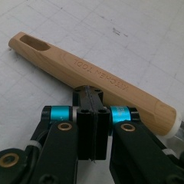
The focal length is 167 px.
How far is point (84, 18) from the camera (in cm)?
15.6
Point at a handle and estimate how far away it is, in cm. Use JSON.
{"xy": [80, 71], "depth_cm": 10.5}
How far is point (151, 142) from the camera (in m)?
0.06
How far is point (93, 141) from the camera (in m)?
0.07
